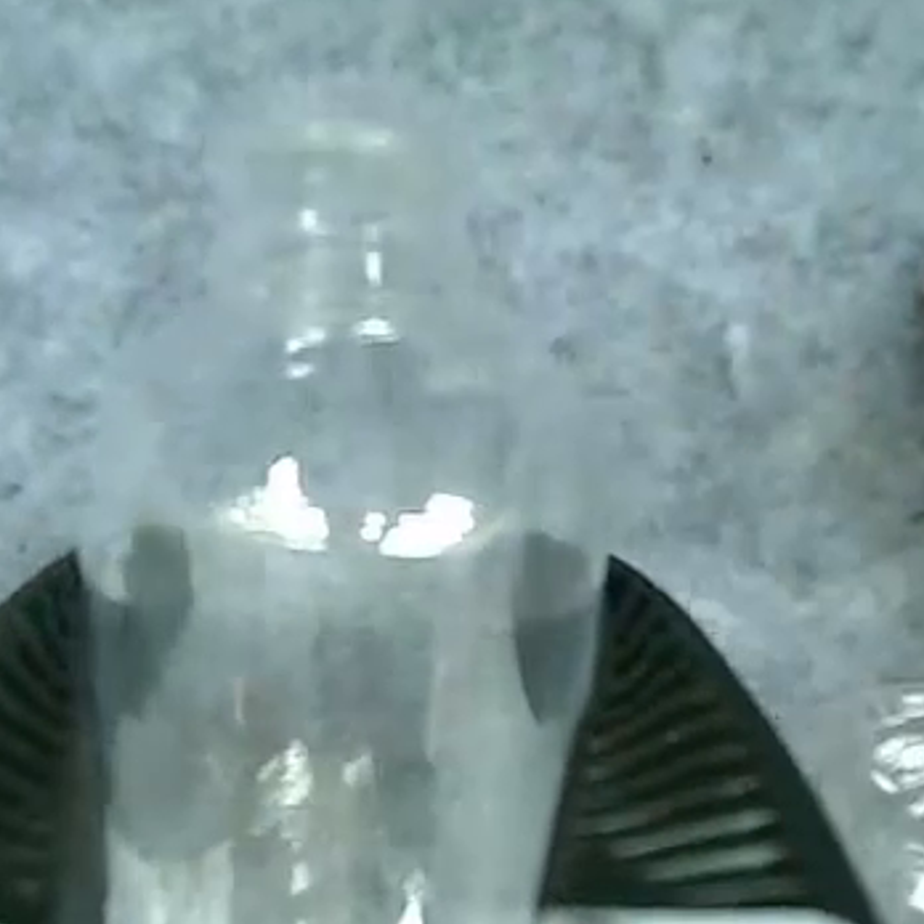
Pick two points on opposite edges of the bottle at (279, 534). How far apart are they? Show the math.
True size ~ 4.6 cm
Edge pixels: (85, 540), (576, 525)
Size in pixels = sqrt((576 - 85)**2 + (540 - 525)**2) = 491 px
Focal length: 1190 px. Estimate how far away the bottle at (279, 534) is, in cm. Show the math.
Distance from the camera = focal length * true size / size in pixels = 1190 * 4.6 / 491 = 11.1 cm
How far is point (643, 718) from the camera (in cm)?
9.8
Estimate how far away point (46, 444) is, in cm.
11.6
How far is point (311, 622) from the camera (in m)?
0.113
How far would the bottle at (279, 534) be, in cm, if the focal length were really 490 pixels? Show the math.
Distance from the camera = focal length * true size / size in pixels = 490 * 4.6 / 491 = 4.6 cm
